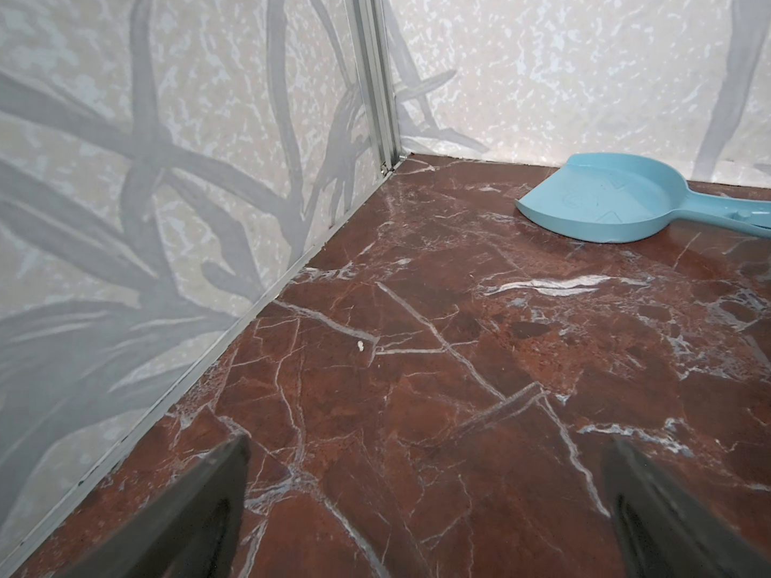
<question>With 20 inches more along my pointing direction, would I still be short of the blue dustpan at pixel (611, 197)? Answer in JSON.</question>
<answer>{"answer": false}</answer>
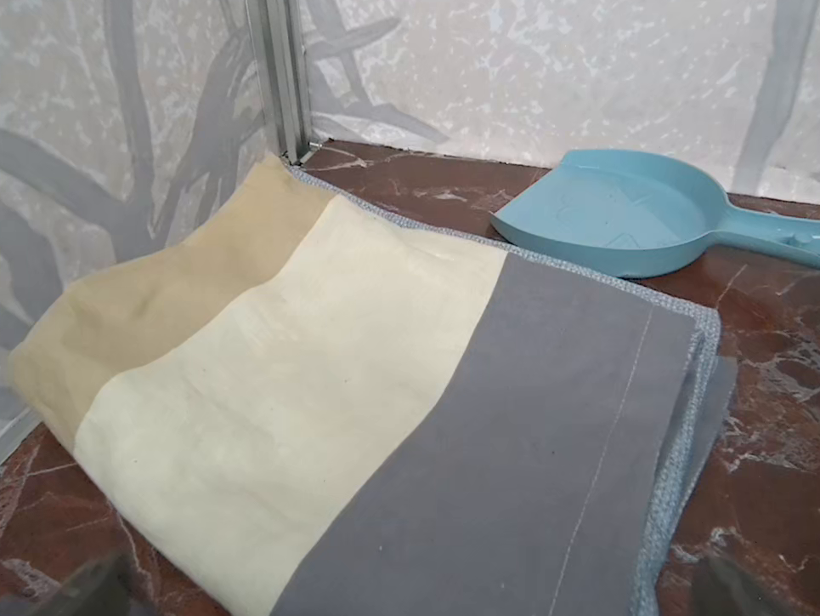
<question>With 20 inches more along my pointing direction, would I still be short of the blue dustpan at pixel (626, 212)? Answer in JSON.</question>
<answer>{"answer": false}</answer>
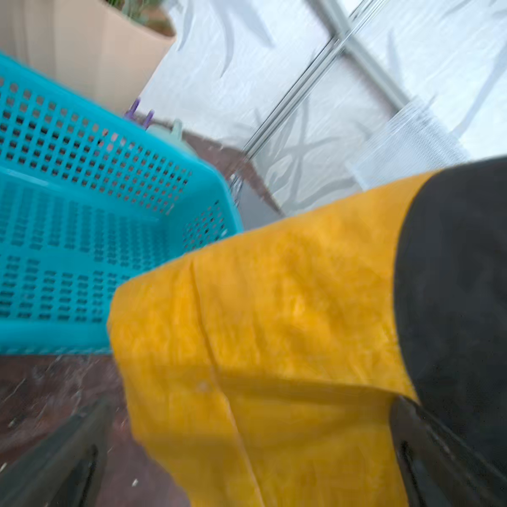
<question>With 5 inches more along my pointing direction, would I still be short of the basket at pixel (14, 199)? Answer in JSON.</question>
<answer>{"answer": true}</answer>
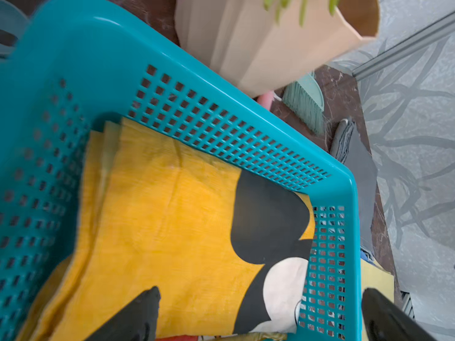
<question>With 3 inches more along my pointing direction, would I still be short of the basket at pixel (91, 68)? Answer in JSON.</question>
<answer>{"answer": true}</answer>
